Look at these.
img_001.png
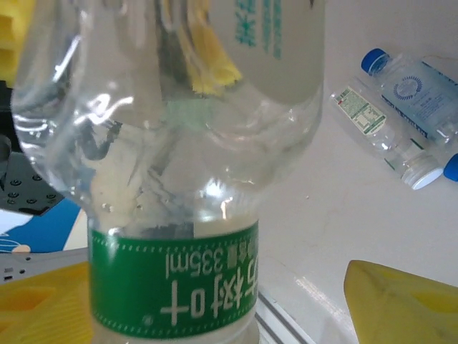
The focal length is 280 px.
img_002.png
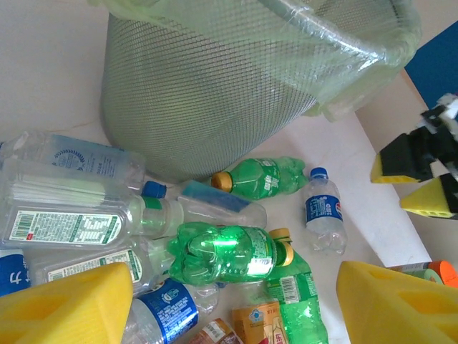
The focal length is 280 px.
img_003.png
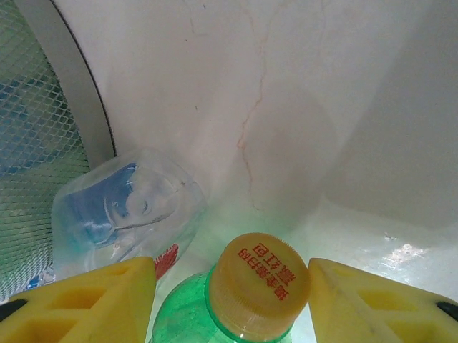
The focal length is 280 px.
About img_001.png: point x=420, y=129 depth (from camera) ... 0.319 meters.
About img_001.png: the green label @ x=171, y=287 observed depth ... 0.061 meters.
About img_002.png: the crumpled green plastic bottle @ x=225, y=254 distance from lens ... 0.269 meters.
